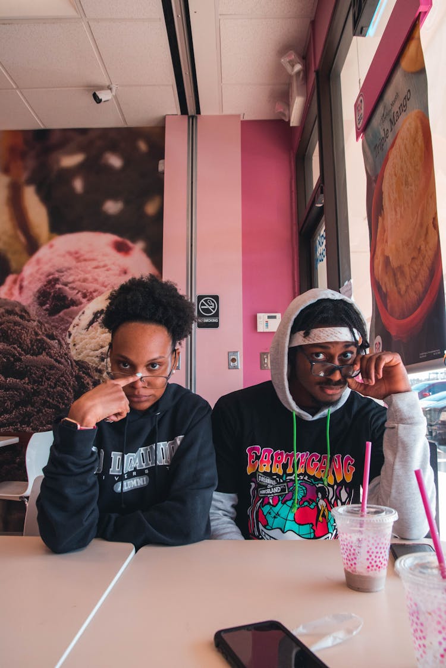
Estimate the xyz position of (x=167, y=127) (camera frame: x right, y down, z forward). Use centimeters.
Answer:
(-45, -168, 371)

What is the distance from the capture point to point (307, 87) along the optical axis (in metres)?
3.02

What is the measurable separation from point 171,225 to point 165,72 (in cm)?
106

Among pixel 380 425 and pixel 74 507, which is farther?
pixel 380 425

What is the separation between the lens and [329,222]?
2564 mm

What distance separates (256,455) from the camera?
134 cm

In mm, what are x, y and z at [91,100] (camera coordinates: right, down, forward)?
(-1011, -1798, 3516)

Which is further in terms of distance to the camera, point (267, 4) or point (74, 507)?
point (267, 4)

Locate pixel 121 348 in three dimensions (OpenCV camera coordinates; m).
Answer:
(-0.30, 0.04, 1.33)

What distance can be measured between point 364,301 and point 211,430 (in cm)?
97

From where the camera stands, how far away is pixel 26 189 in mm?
3838

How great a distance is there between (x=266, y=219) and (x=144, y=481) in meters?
2.80

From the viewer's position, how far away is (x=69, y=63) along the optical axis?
124 inches

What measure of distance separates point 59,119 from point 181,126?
1.00 metres

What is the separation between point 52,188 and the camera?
382 centimetres

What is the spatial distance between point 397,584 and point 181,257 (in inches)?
121

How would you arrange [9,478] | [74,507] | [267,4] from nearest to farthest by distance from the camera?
1. [74,507]
2. [267,4]
3. [9,478]

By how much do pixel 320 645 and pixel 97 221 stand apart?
11.9 feet

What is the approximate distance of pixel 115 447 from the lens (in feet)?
4.12

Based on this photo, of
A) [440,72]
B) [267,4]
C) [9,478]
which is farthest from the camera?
[9,478]

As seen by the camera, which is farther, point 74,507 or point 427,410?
point 427,410

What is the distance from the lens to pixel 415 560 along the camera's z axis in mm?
554

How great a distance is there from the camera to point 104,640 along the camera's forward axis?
0.59 m
